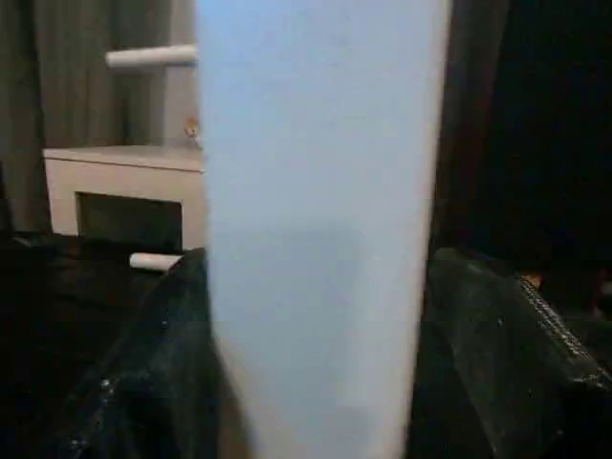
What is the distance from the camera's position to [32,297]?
48.1 cm

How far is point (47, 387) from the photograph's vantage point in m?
0.333

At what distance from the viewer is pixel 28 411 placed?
12.04 inches

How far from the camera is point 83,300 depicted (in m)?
0.483

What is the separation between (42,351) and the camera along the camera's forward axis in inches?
14.96

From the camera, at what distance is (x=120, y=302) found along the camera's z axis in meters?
0.484

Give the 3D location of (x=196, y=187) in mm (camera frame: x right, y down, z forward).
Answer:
(-189, -78, 637)

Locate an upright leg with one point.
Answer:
(321,229)

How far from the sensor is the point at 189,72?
0.899 meters

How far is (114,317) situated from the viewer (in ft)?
1.472
